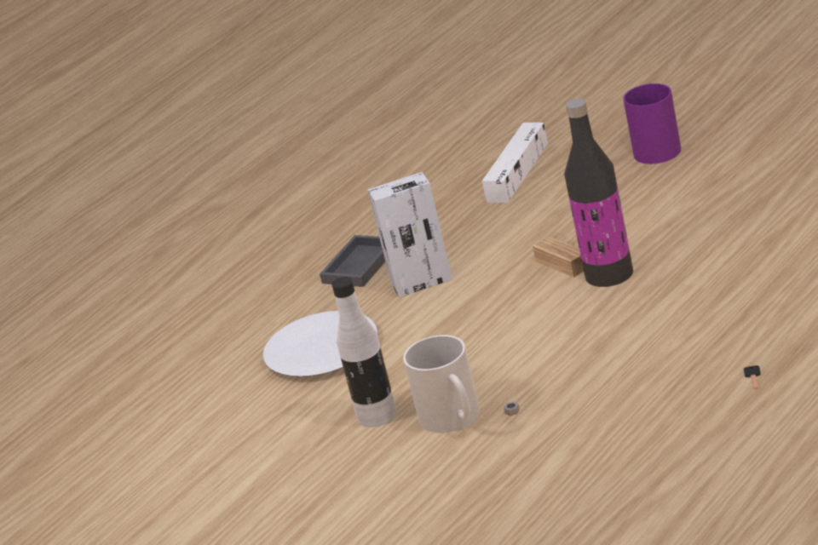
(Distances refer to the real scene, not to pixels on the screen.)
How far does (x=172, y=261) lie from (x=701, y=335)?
1002 millimetres

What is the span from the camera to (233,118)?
4332mm

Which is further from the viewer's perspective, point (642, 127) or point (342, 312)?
point (642, 127)

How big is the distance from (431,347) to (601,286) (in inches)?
14.08

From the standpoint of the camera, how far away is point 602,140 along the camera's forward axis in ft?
12.902

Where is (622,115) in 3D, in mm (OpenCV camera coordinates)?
(375, -276, 4000)

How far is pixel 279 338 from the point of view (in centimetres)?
356.2

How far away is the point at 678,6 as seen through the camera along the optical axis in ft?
14.244

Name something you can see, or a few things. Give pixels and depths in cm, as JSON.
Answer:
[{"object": "nut", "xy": [511, 408], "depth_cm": 326.1}, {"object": "mug", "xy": [652, 123], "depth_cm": 378.3}]

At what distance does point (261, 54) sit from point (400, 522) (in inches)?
66.29

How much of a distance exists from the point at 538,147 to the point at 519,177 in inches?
3.95

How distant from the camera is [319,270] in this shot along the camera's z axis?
147.69 inches

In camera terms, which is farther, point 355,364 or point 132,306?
point 132,306

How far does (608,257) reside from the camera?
3487mm

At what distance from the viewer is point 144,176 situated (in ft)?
13.767

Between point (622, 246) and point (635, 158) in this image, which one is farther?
point (635, 158)

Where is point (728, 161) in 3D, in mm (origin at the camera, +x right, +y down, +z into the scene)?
(529, -184, 3775)

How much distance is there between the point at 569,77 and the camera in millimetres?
4174
